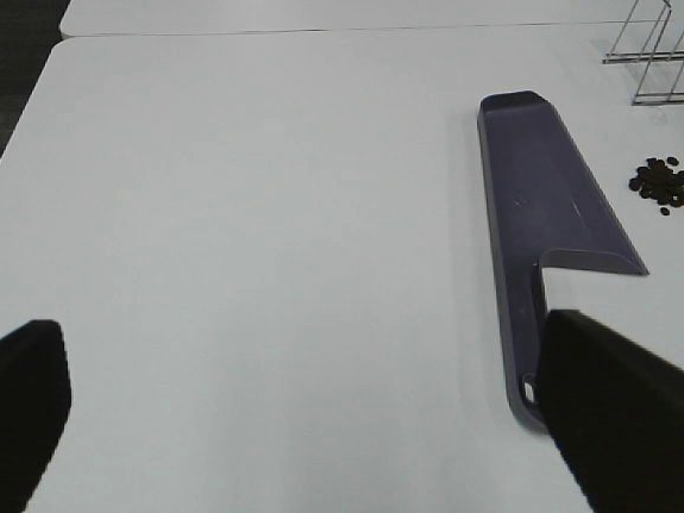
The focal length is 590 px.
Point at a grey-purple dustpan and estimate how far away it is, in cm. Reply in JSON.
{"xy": [541, 205], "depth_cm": 49.7}
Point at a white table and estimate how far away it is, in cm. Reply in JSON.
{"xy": [257, 205], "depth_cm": 50.0}
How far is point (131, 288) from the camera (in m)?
0.45
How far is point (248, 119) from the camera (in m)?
0.57
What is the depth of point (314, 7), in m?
0.70
